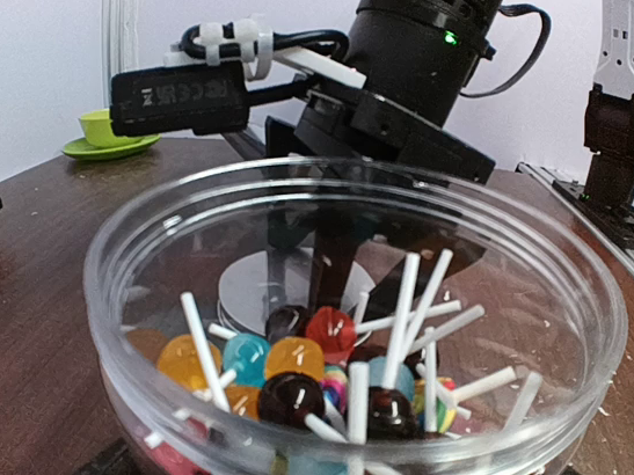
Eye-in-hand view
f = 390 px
the point at <8, 144>–the point at <445, 109> distance (inches): 22
the point at <620, 472> range from camera (inches): 4
estimated depth of the point at <65, 465> (inches): 4
lens-to-point at <445, 109> distance (inches): 6
depth order the point at <208, 63> vs the point at <540, 162> - farther: point at <540, 162>
depth of the point at <8, 144> (inches): 17
range the point at <114, 473> to the point at <65, 465> (inches): 3
